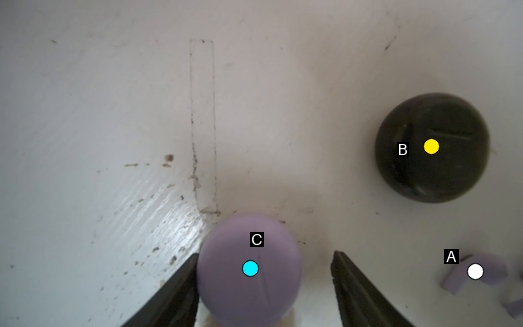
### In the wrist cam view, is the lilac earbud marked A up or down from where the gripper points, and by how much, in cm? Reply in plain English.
In the gripper's frame, the lilac earbud marked A sits relative to its pointing line, up or down, at 1.1 cm down.

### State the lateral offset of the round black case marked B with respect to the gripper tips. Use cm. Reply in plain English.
The TCP must translate sideways to align with the round black case marked B, by 7.5 cm right.

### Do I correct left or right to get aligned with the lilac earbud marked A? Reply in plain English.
Relative to the end effector, the lilac earbud marked A falls on the right.

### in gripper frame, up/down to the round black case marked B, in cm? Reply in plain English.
According to the wrist camera, the round black case marked B sits relative to the claw's center line at 5.5 cm up.

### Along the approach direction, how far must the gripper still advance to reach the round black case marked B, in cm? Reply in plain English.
The round black case marked B lies ahead of the gripper tips, along the gripper axis, by 1.4 cm.

